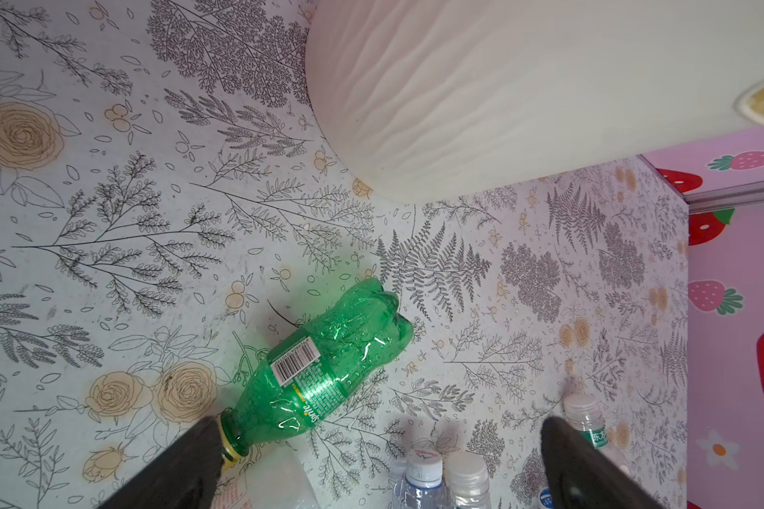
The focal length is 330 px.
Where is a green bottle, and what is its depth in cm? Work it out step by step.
Location: (311, 371)
Endpoints: (280, 342), (334, 409)
Size in the image = sqrt((334 - 280)**2 + (409 - 342)**2) = 86 px
True size ~ 5.8 cm
Distance from the camera = focal length * true size / size in the image = 330 * 5.8 / 86 = 22.3 cm
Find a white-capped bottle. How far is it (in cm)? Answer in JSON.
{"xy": [464, 471], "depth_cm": 30.8}
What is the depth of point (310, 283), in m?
0.286
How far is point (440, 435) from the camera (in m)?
0.342
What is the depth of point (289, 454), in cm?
23.2
